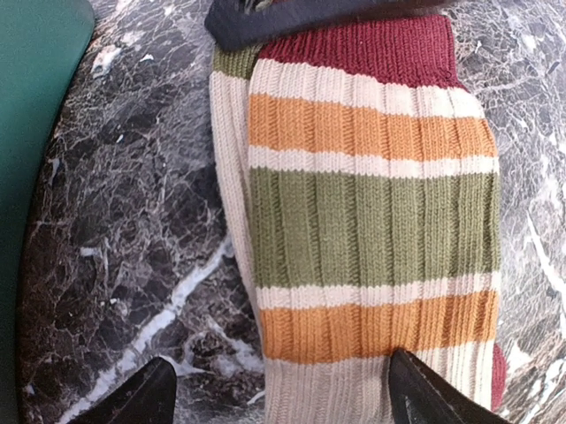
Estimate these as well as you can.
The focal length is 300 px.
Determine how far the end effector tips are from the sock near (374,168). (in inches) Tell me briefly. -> Looks like 2.9 in.
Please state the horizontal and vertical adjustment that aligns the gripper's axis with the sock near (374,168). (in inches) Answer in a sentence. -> Shift 1.1 in right and 2.5 in up.
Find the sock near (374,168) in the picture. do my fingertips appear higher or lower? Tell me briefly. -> The fingertips are lower in the picture.
